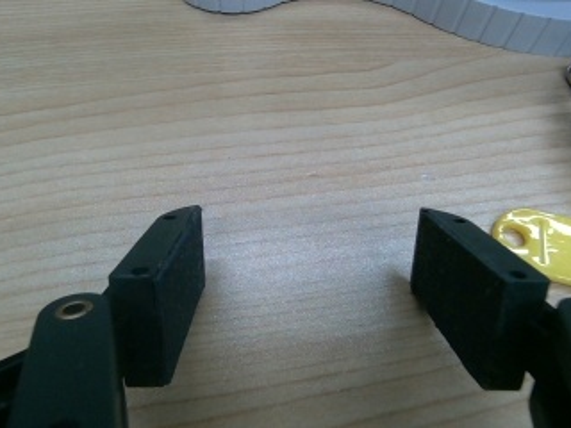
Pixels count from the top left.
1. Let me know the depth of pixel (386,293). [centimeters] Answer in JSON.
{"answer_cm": 10.7}
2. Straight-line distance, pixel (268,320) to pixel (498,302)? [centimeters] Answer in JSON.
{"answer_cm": 5.6}
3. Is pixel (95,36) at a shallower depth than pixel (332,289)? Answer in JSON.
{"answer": false}
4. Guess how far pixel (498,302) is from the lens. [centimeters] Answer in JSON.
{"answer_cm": 6.6}
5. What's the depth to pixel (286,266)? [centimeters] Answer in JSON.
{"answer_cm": 11.0}
